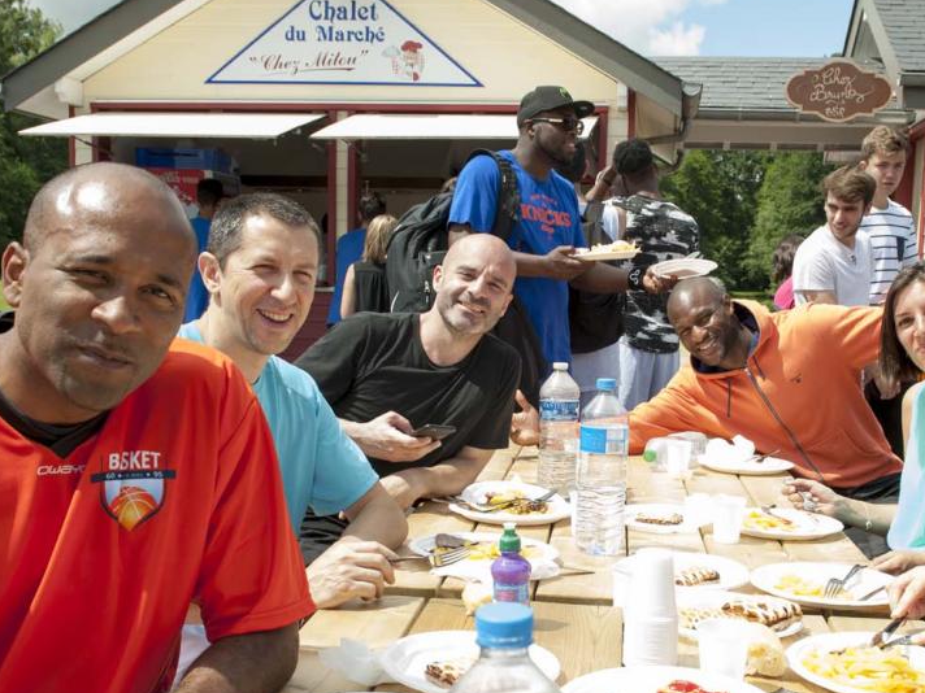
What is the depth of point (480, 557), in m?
2.625
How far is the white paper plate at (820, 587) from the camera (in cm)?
251.6
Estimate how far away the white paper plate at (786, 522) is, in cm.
315.2
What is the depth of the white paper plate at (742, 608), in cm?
232.4
